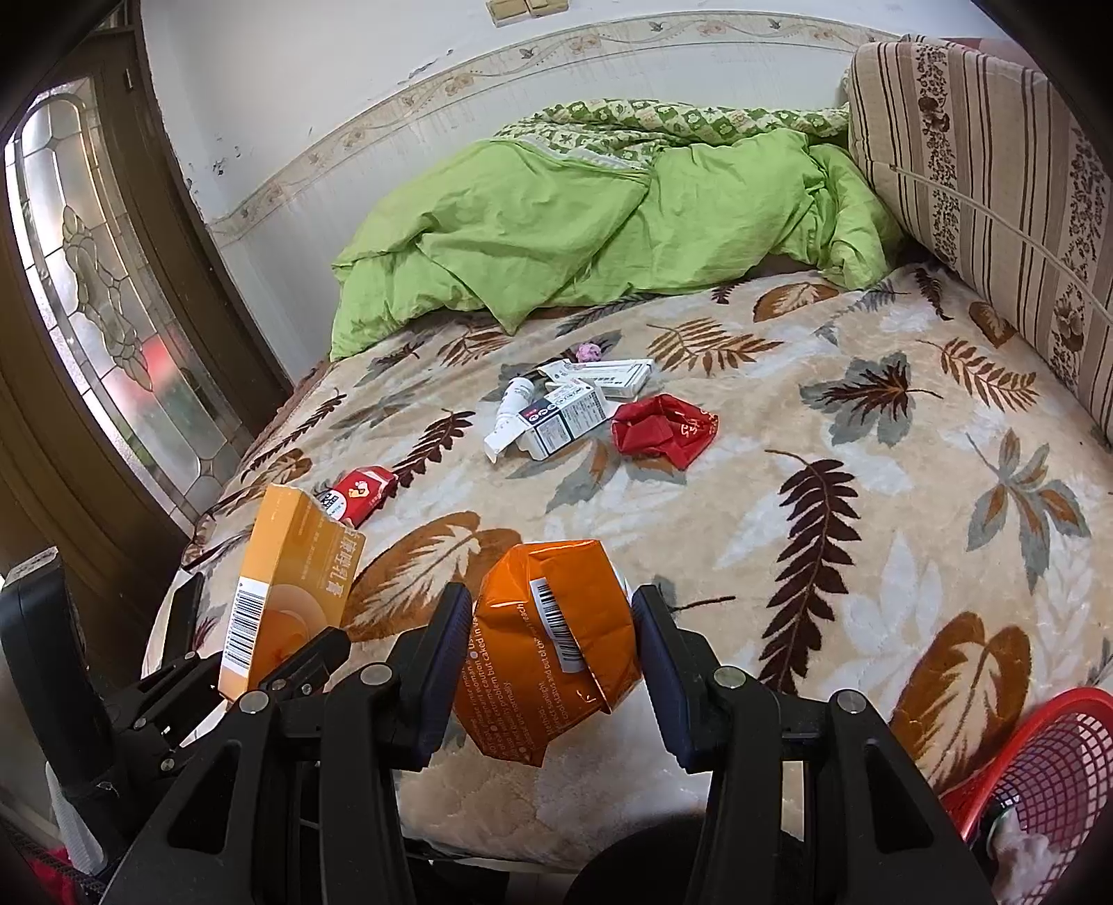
What's the length of the vector from the white carton located at column 567, row 422 to the flat white box located at column 613, row 373 (m)? Answer in JSON. Answer: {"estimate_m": 0.08}
Would the crumpled red wrapper go between two walls 0.1 m apart? Answer in JSON. Answer: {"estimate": true}
What's the depth of the white carton in this frame (m)? Answer in JSON. Answer: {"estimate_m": 0.38}
Could you figure out which of the flat white box and the crumpled red wrapper is farther away? Answer in JSON. Answer: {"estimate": "flat white box"}
Of the two, the small white bottle and the green quilt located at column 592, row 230, which one is farther back? Answer in JSON. Answer: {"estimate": "green quilt"}
From this vantage point, how far off is the crumpled orange bag (m)? Answer in JSON. Answer: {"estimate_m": 0.11}
